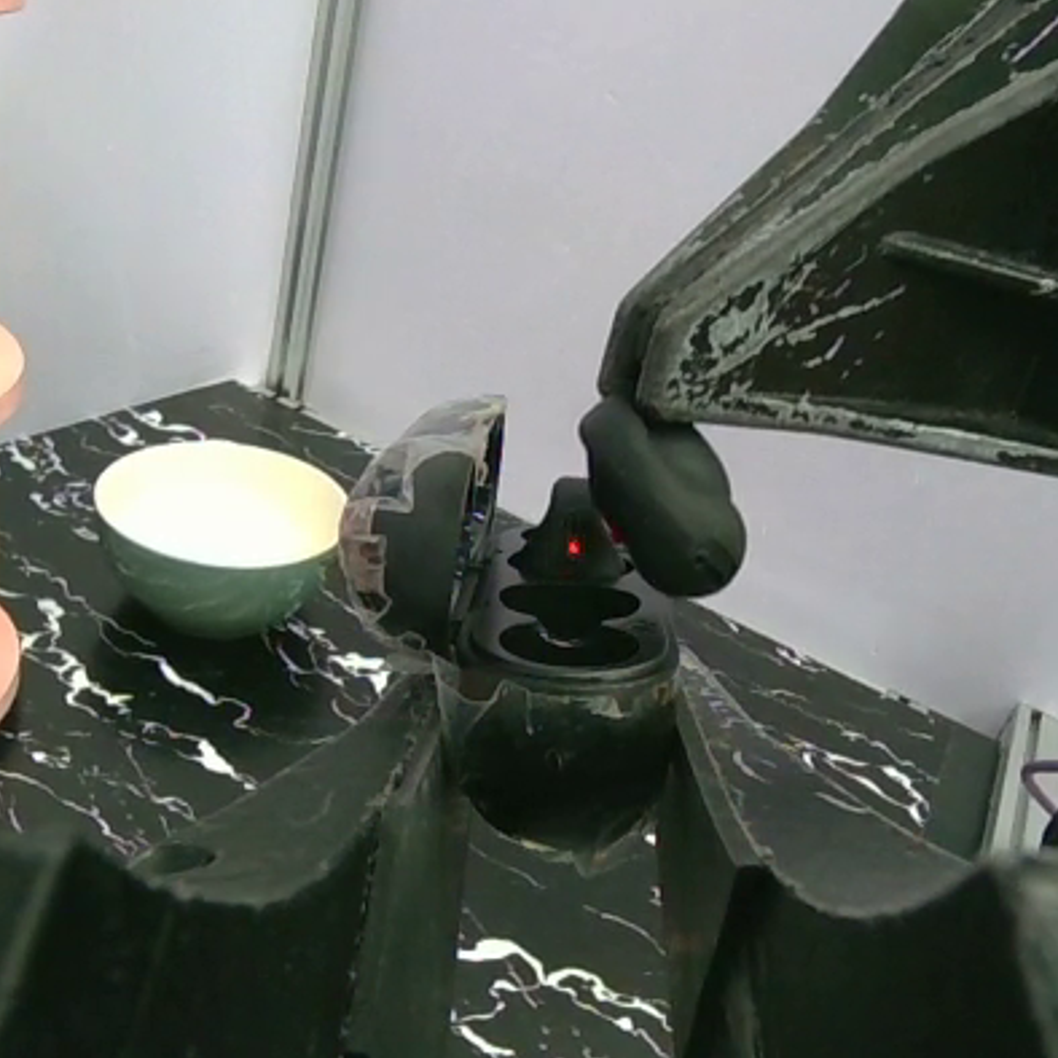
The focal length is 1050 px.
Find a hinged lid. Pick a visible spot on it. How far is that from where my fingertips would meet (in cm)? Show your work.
Where the fingertips would meet: at (559, 672), depth ≈ 14.9 cm
Hinged lid: at (417, 519), depth ≈ 10.1 cm
Forward = object depth - fingertip depth = 10.1 - 14.9 = -4.8 cm
Right of the fingertips ≈ -1.3 cm
Down from the fingertips ≈ -2.1 cm
Straight-line distance = √(forward² + right² + down²) = √((-4.8)² + (-1.3)² + (-2.1)²) = 5.4 cm
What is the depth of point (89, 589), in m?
0.66
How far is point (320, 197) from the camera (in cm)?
94.4
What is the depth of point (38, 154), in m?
0.70
